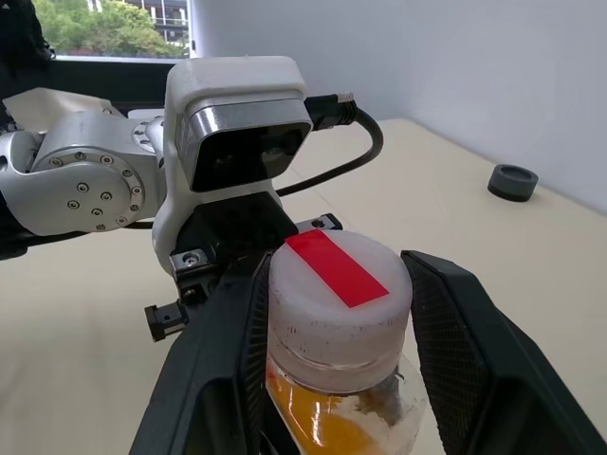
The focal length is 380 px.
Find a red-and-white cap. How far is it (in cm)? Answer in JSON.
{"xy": [338, 295], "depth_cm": 8.9}
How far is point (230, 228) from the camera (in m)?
0.156
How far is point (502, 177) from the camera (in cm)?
53.8
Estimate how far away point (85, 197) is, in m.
0.193
